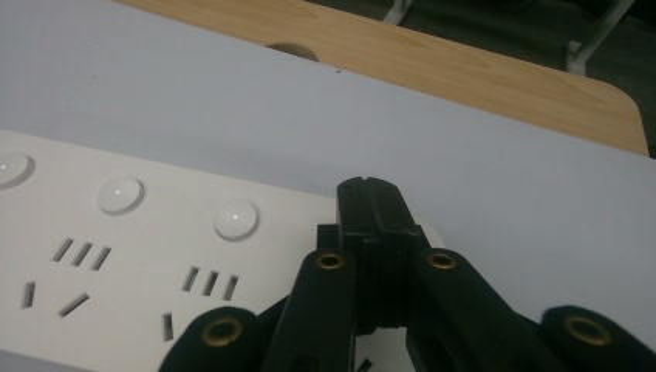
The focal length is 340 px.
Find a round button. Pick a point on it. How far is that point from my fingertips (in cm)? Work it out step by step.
Where the fingertips would meet: pixel (353, 211), depth ≈ 11.2 cm
Round button: pixel (235, 219), depth ≈ 10.7 cm
Ahead = object depth - fingertip depth = 10.7 - 11.2 = -0.5 cm
Right of the fingertips ≈ -3.8 cm
Down from the fingertips ≈ 0.2 cm
Straight-line distance = sqrt(ahead^2 + right^2 + down^2) = sqrt((-0.5)^2 + (-3.8)^2 + 0.2^2) = 3.8 cm
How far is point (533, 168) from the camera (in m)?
0.17
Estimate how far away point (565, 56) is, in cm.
139.3
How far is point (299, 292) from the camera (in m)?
0.06
